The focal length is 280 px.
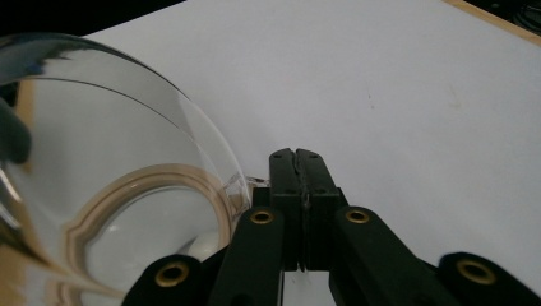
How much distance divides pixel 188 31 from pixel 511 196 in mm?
387

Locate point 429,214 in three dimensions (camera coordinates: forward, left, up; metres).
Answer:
(0.195, -0.112, -0.044)

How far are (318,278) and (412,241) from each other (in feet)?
0.225

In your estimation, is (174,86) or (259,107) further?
(174,86)

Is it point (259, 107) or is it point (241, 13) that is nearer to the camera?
point (259, 107)

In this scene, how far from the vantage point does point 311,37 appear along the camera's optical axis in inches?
13.04

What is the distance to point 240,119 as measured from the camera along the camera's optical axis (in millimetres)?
270

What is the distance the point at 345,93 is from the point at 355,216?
0.219 m

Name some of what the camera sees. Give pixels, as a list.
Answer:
- clear round lid [96, 145]

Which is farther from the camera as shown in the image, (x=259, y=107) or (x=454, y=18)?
(x=454, y=18)

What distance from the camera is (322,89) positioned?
0.914 feet

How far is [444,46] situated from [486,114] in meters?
0.098

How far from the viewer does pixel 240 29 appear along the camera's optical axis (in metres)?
0.361

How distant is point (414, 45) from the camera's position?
301mm

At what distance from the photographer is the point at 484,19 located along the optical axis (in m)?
0.312

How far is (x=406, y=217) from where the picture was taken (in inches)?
7.70

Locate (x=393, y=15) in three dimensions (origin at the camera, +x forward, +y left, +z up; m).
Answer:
(0.338, -0.151, 0.168)

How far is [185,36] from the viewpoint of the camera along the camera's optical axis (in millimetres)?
369
